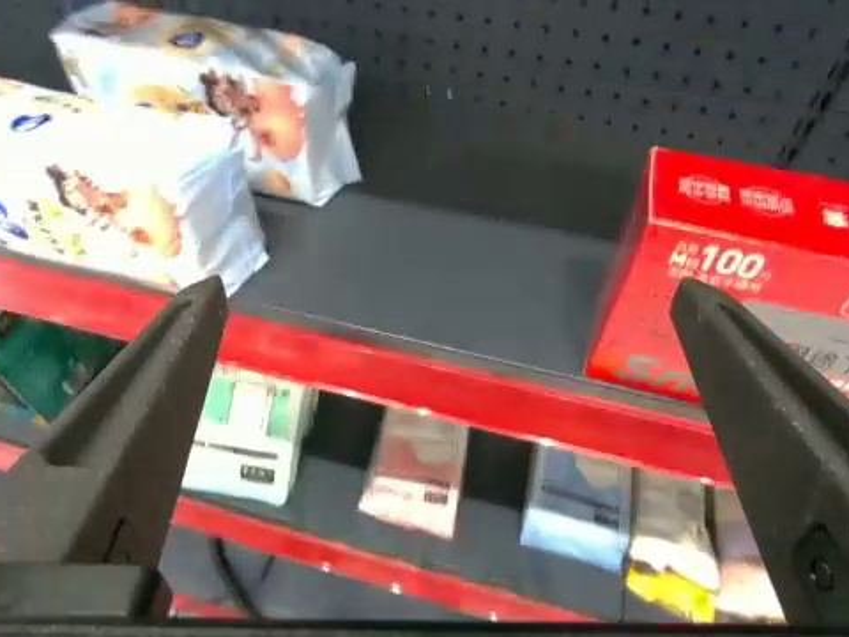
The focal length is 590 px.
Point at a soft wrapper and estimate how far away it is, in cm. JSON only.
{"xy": [184, 64], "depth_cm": 40.2}
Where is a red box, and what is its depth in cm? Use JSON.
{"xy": [837, 255], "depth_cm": 24.8}
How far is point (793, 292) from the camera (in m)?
0.265
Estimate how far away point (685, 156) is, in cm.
29.4
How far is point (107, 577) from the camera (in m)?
0.063
